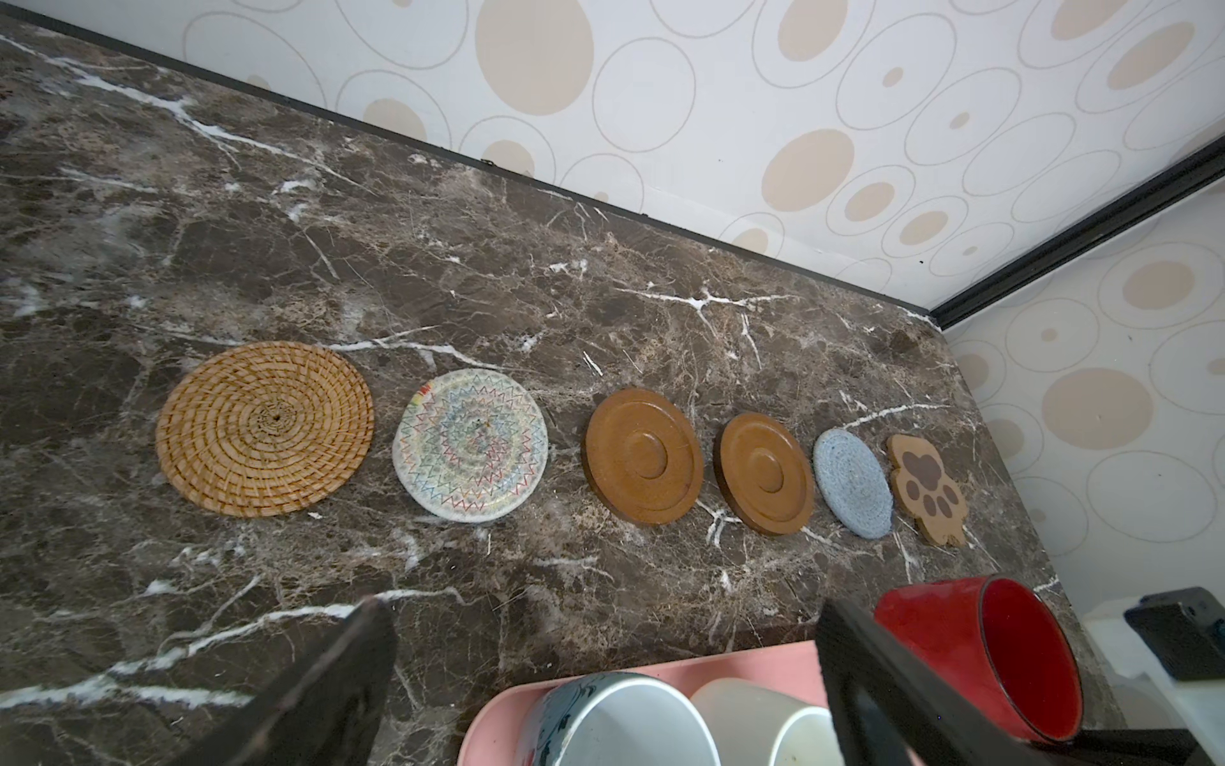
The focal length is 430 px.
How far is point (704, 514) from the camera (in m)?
0.367
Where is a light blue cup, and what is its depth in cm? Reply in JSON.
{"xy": [640, 727], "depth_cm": 21.6}
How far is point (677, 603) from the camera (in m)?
0.324
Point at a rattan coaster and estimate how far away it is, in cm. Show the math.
Position in the image: (265, 424)
Edge pixels: (259, 343), (270, 515)
Size in pixels = √((270 - 259)² + (515 - 343)²) = 172 px
Actual size ≈ 10.5 cm
Distance from the camera = focal length · actual size / size in pixels = 430 · 10.5 / 172 = 26.2 cm
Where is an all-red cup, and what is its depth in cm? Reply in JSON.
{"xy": [976, 626], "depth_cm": 27.2}
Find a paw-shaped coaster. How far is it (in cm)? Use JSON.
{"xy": [929, 493], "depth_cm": 49.7}
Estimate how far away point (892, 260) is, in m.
0.652
